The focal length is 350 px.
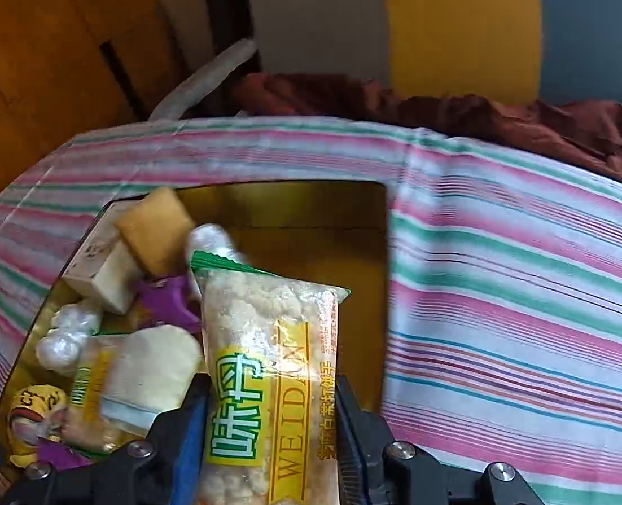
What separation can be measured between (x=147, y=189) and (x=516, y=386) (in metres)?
0.436

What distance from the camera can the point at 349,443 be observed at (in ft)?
0.265

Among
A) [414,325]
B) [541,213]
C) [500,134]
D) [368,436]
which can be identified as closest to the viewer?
[368,436]

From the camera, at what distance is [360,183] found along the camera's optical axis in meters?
0.249

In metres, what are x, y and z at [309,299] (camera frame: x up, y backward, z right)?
(-0.016, -0.117, 0.000)

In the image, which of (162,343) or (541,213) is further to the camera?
(541,213)

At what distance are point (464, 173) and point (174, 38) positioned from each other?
1.330 meters

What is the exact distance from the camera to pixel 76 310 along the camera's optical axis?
24.3 centimetres

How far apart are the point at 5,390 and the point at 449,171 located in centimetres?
45.1

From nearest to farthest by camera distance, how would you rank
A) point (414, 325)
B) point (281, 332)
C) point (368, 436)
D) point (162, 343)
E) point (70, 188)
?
point (368, 436)
point (281, 332)
point (162, 343)
point (414, 325)
point (70, 188)

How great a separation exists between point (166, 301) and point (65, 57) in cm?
102.7

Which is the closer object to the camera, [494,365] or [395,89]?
[494,365]

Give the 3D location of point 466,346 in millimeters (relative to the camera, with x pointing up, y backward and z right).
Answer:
(-59, -211, 106)

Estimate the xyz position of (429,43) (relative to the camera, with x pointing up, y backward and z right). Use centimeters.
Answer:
(50.7, -69.6, 29.7)

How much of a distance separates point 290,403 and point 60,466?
0.177 m

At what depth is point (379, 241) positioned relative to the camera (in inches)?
10.79

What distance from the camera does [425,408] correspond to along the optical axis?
0.628 ft

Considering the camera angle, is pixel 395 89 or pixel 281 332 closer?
pixel 281 332

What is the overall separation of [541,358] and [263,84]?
510 mm

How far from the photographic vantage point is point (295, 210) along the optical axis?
0.940 ft

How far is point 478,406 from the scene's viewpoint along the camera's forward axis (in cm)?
18.4

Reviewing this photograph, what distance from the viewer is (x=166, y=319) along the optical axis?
225 mm

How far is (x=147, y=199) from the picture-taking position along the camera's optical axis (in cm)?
26.1
